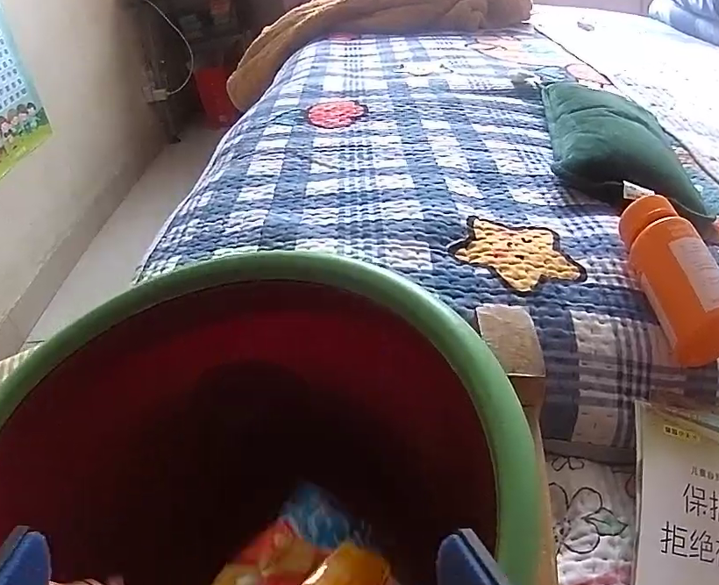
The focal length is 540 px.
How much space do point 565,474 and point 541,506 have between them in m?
0.187

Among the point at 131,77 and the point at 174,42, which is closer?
the point at 131,77

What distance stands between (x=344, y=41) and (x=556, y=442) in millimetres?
1008

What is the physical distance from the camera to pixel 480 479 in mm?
182

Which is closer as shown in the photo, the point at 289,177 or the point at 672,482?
the point at 672,482

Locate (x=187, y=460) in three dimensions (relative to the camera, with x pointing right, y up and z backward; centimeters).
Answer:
(-10.2, -10.0, -29.8)

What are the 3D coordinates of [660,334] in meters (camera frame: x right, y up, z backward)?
(0.214, -0.019, -0.337)

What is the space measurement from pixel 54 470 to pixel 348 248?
0.238m

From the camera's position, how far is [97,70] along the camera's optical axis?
167.0 centimetres

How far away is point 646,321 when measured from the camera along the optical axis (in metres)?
0.342

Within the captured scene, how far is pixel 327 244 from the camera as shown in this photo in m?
0.382

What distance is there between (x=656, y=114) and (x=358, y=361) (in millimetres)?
684

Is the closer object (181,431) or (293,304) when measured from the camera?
(293,304)

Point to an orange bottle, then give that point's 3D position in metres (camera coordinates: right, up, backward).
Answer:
[679,280], at (0.211, 0.018, -0.309)

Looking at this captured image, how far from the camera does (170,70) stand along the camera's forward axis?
2.135 m

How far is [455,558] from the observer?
0.098 metres

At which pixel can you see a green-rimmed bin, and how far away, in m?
(241,280), 0.247 m

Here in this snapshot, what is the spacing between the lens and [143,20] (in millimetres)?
1991

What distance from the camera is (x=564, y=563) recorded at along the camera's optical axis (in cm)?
26.1
